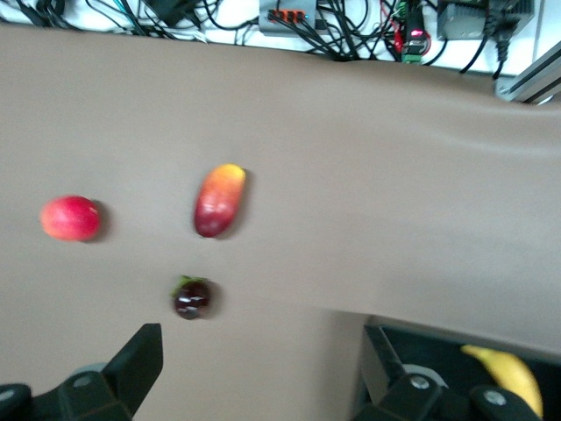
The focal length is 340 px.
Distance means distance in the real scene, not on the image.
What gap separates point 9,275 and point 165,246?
29.5cm

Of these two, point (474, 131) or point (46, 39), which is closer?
point (474, 131)

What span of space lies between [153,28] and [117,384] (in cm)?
64.3

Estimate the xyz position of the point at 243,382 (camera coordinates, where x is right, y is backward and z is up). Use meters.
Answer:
(-0.064, -0.537, -0.268)

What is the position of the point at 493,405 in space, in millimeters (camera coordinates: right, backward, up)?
(58, -92, -52)

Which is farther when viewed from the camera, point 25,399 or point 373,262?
point 373,262

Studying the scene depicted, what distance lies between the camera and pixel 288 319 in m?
0.54

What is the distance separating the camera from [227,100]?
574mm

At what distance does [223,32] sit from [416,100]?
34.6cm

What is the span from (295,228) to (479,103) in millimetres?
349

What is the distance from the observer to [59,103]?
61.0 cm

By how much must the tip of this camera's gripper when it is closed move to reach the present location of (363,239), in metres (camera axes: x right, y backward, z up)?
(0.136, -0.368, 0.024)

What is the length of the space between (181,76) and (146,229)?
0.886 ft

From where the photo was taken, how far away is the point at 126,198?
22.92 inches

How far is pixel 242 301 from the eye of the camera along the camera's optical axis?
21.53 inches

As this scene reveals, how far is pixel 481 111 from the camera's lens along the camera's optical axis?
0.53 metres

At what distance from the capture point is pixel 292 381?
52.9 cm

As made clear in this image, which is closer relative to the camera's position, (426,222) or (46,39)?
(426,222)

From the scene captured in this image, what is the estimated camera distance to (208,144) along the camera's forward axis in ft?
1.88

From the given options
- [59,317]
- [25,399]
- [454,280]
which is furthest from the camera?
[59,317]

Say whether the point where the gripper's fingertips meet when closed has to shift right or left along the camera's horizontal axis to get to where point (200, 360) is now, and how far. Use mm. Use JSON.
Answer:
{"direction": "left", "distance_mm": 124}

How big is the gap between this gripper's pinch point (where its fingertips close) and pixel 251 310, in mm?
393

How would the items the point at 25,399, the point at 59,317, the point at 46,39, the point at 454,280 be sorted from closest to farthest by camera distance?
the point at 25,399
the point at 454,280
the point at 59,317
the point at 46,39

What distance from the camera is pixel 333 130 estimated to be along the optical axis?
549 mm

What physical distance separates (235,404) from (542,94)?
653mm

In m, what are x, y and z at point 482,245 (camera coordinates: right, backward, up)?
(0.302, -0.512, -0.047)

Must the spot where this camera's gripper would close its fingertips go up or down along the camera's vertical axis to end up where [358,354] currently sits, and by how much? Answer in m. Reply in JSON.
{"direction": "down", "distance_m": 0.154}
